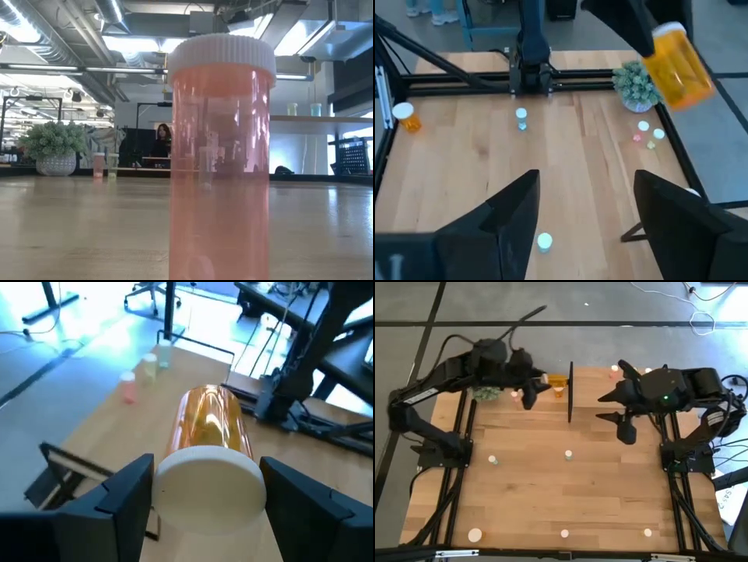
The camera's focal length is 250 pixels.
Depth reading at the surface at (185, 371) in meters? Number only. 0.599
Determine whether the orange bottle near (210, 426) is positioned farther from the camera than the surface at (0, 376). Write 1 for yes and 0 for no. 0
How far from the camera would you say the surface at (203, 318) is in meters? Number only. 2.832
How far is the surface at (8, 430) from me, looking through this camera in meters? Number only. 1.565
Give me the range from the camera to the surface at (319, 423). In meters, please. Number only. 0.725
